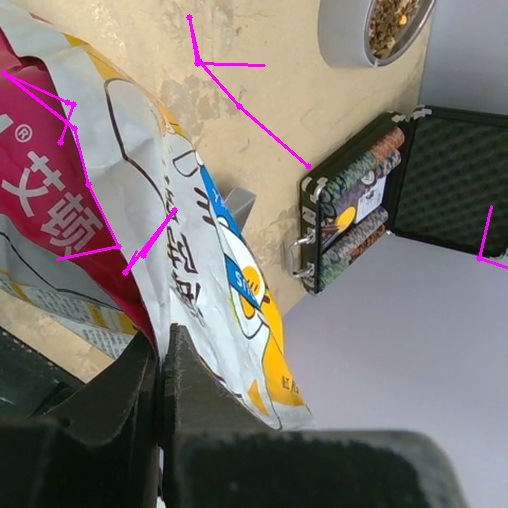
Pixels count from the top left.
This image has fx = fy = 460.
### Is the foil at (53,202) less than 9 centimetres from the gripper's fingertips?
Yes.

